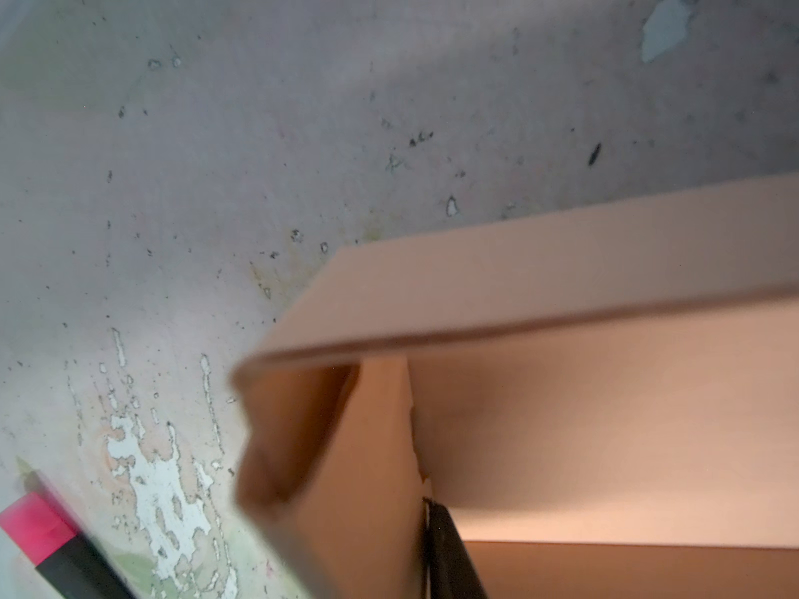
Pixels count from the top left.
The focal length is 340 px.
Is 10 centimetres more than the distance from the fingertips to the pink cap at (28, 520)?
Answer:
no
